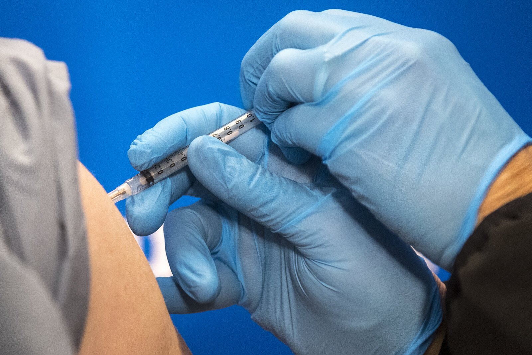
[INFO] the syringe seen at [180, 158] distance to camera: 9.4in
